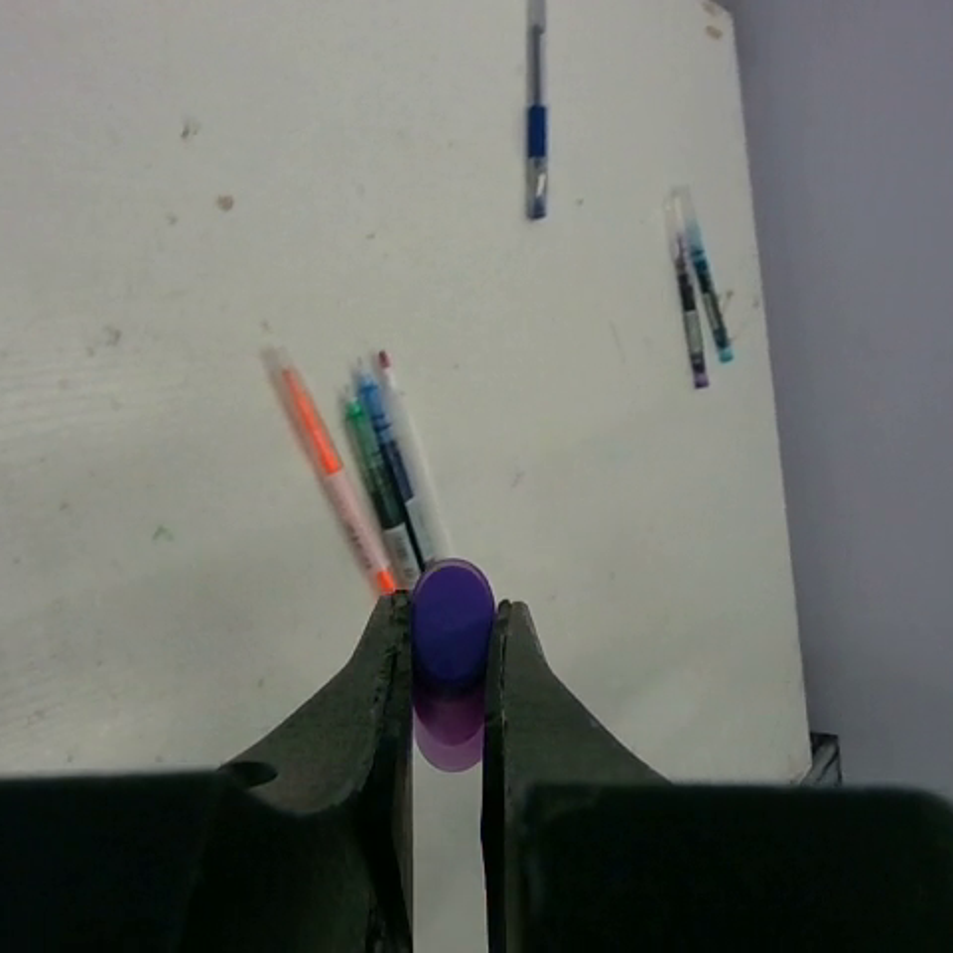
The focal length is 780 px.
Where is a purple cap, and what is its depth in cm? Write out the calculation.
Pixel: (453, 604)
Edges: (411, 627), (491, 627)
Size in pixels = 491 - 411 = 80 px
True size ~ 1.3 cm
Distance from the camera = focal length * true size / size in pixels = 780 * 1.3 / 80 = 12.7 cm
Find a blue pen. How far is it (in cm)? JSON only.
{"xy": [537, 48], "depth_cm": 44.2}
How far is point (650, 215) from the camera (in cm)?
54.0
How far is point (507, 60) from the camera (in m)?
0.42
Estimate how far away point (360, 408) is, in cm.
32.8
